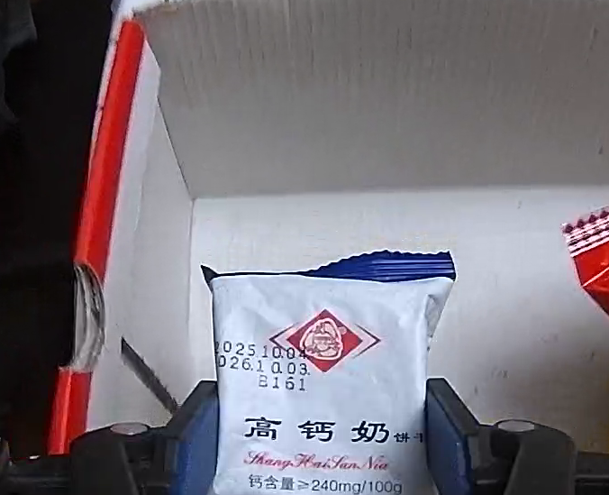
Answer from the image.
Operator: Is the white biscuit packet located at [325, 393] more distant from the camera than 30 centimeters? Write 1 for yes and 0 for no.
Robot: 0
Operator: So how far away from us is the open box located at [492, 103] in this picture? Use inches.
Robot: approximately 9.8 inches
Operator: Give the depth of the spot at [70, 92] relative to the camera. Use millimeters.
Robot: approximately 732 millimeters
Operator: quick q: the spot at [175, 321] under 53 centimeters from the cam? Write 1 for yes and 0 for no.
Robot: 1
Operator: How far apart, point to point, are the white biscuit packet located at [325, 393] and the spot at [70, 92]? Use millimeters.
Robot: approximately 681 millimeters
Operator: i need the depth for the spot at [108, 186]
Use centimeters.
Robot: approximately 17.9 centimeters
